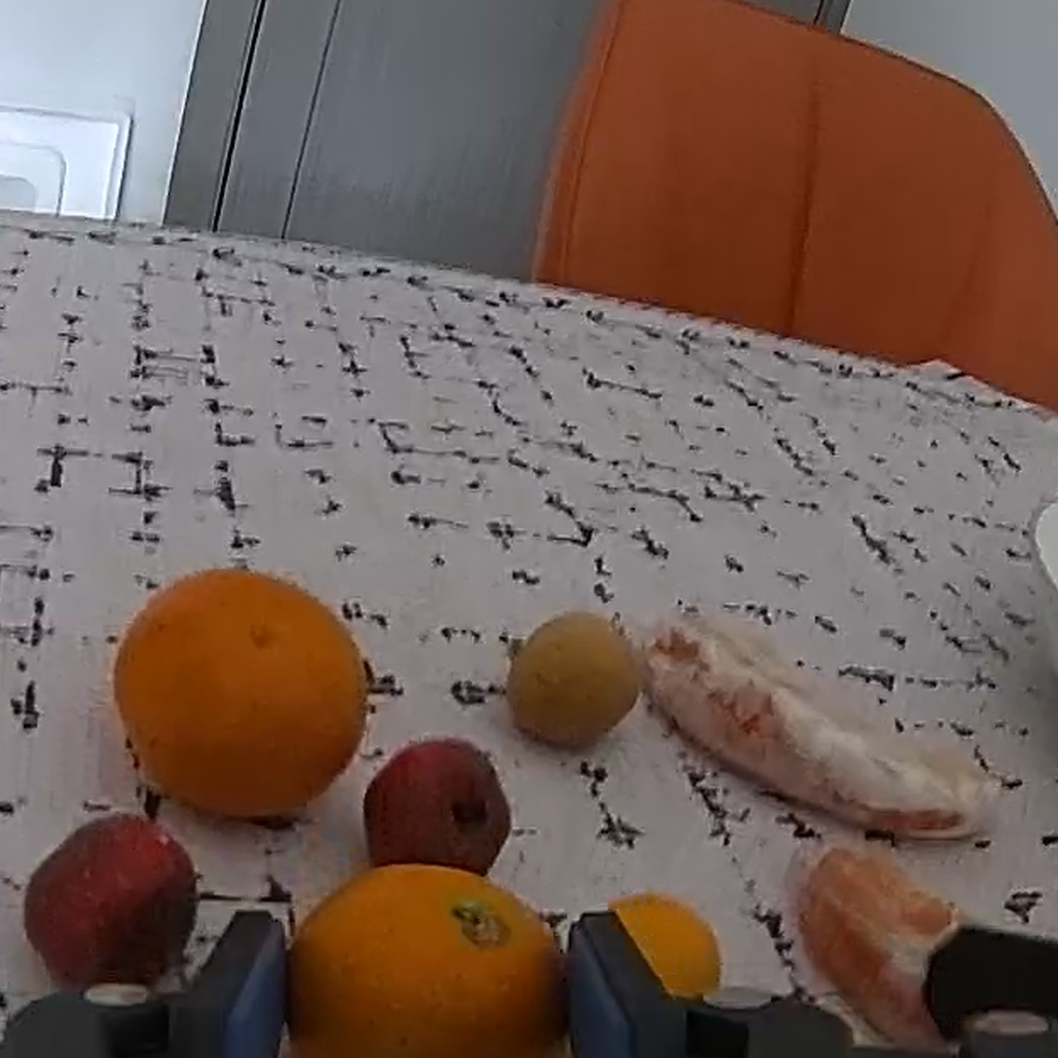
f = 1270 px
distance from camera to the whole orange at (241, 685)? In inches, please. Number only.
7.7

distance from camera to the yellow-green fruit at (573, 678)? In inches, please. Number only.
9.7

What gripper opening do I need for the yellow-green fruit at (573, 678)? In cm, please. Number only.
2.7

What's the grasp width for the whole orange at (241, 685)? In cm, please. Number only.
4.1

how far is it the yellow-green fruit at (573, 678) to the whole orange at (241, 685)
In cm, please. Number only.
7.5

